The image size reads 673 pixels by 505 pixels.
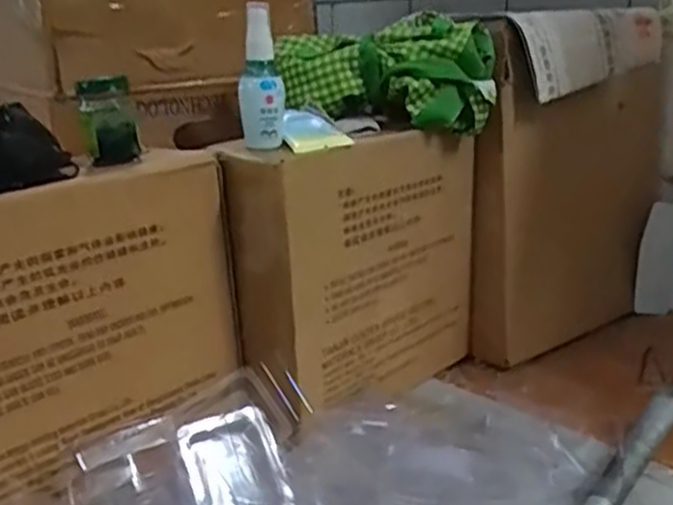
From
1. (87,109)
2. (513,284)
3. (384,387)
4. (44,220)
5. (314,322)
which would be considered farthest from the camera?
(513,284)

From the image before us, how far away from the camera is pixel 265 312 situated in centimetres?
68.1

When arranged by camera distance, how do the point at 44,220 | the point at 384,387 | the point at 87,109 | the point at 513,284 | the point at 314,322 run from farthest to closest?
1. the point at 513,284
2. the point at 384,387
3. the point at 314,322
4. the point at 87,109
5. the point at 44,220

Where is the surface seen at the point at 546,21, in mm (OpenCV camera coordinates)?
(227, -249, 812)

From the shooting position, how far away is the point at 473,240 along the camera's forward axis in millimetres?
835

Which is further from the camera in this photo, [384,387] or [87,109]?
[384,387]

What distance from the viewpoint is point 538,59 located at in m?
0.77

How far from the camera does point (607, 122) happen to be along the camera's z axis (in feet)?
2.96

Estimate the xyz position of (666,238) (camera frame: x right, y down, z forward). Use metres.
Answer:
(0.422, -0.017, 0.958)

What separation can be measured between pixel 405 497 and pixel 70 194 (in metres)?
0.34

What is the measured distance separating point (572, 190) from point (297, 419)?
454 millimetres

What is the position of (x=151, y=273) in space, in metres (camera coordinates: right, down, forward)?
(-0.150, 0.017, 0.613)

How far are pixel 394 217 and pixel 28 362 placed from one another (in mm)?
351

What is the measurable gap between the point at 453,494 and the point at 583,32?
0.53 m

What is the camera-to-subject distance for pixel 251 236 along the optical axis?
0.66 m

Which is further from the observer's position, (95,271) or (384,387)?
(384,387)

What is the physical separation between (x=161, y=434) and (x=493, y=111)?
45.0cm

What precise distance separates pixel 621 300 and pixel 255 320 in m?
0.54

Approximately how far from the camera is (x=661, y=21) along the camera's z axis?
3.184ft

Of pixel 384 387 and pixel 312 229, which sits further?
pixel 384 387

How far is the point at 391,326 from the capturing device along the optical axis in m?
0.76

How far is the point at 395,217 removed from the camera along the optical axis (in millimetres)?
733

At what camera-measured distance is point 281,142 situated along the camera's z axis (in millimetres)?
679
